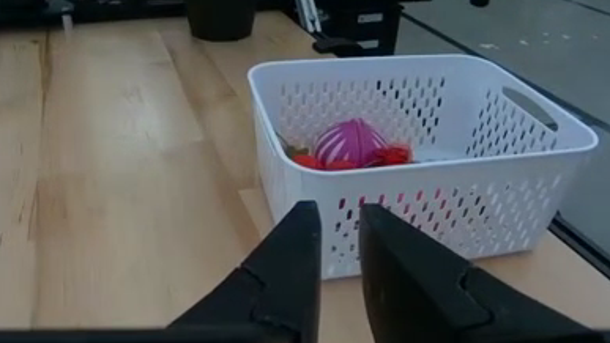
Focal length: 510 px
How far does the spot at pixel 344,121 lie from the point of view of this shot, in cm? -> 40.9 cm
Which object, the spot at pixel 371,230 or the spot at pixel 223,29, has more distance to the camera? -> The spot at pixel 223,29
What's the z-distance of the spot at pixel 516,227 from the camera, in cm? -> 30.4 cm
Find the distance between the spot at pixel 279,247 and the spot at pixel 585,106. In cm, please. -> 260.6 cm
